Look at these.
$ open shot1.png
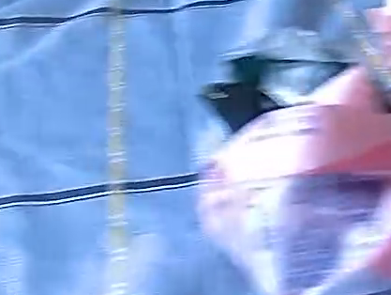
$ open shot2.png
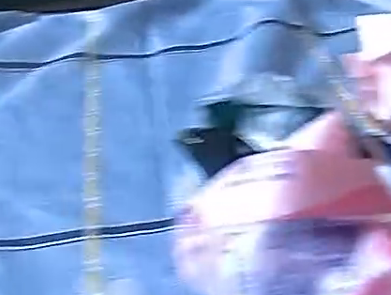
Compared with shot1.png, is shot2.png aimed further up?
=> yes
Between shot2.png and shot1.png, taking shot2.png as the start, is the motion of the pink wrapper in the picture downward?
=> no
